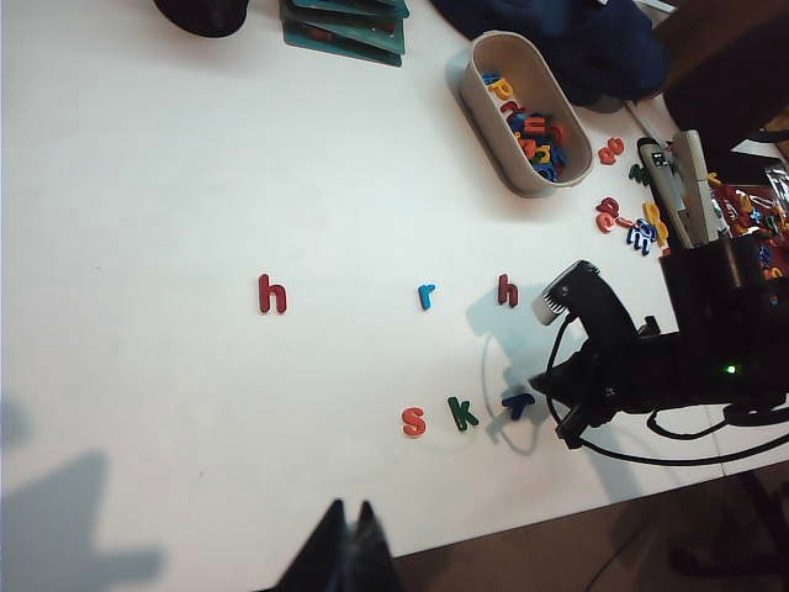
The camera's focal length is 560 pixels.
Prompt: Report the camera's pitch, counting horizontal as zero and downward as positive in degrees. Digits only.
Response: 58

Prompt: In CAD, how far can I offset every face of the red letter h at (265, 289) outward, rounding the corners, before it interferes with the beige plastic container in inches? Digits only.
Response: 11.3

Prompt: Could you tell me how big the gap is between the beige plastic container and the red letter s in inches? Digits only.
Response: 10.8

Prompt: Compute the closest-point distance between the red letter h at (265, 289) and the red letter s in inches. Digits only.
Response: 5.3

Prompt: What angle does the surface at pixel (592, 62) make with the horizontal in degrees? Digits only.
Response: 81

